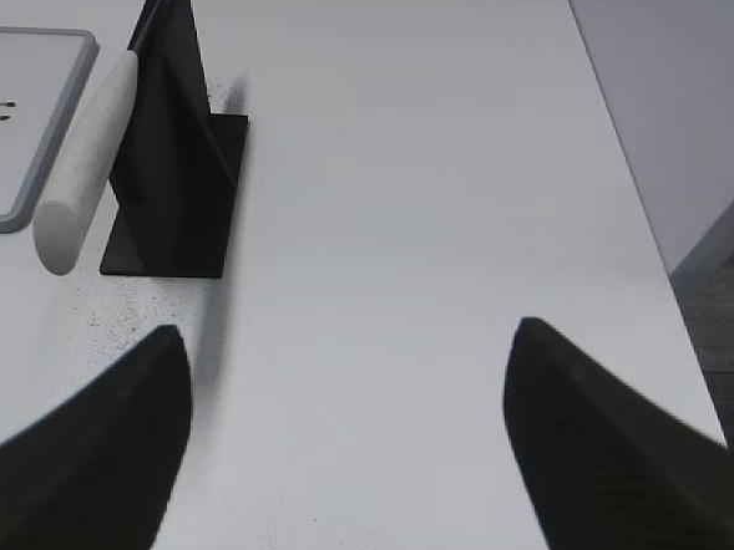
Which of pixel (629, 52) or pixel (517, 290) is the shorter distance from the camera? Pixel (517, 290) is nearer the lens.
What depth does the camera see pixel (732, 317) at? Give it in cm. It's about 126.1 centimetres away.
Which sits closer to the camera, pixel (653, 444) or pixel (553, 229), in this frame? Pixel (653, 444), I think.
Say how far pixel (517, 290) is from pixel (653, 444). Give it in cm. It's about 34.4 centimetres.
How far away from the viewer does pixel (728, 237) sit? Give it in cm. About 39.2 centimetres from the camera.
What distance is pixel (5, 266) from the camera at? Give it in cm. Estimated at 40.1 centimetres.
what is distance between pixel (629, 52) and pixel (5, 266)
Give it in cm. Estimated: 48.8 centimetres.
